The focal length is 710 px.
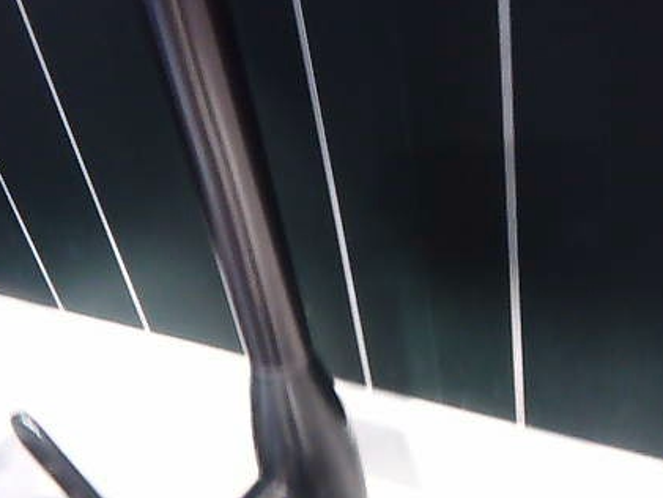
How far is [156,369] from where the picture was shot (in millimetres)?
409

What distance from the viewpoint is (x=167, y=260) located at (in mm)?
416

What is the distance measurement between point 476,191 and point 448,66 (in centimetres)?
4.9

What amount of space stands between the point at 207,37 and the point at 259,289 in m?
0.082

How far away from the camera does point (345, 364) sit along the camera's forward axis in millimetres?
376

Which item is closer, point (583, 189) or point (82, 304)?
point (583, 189)

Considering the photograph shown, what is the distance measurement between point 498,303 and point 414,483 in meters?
0.119

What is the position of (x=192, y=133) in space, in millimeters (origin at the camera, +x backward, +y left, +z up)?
(-215, 41, 34)

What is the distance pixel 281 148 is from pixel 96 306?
224 mm

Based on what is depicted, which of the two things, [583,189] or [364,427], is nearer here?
[583,189]

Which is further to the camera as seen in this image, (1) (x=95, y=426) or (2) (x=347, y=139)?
(1) (x=95, y=426)

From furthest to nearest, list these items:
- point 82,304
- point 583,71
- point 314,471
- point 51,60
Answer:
point 82,304, point 51,60, point 314,471, point 583,71

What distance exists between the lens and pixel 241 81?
21.1cm

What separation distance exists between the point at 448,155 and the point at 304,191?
7.6 centimetres

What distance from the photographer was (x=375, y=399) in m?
0.368

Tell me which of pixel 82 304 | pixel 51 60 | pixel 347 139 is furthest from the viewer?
pixel 82 304

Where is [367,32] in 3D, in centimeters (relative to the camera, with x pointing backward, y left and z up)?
(-27.3, -1.4, 8.0)

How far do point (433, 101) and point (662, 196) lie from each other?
8.7 centimetres

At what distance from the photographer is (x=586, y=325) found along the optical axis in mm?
284

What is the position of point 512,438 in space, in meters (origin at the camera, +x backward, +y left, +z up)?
(-0.325, -0.084, -0.088)

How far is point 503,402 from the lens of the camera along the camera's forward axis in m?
0.330

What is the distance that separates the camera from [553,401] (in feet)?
1.025

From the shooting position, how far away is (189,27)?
0.199 meters
